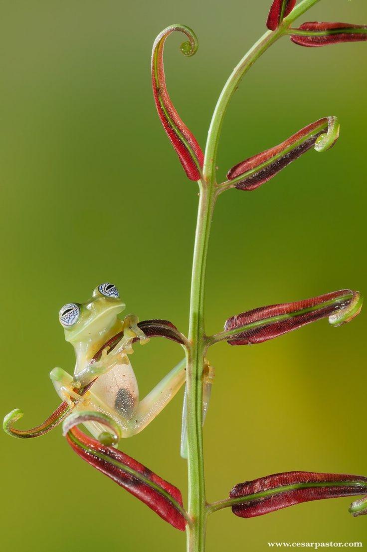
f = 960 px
Prompt: Between the plant stem located at 197,373 and the curled tendril located at 167,107, what's the distance, in cm?
Response: 4.8

Prompt: How long is the curled tendril located at 167,107, as best you can tell, in cm?
Response: 2.7

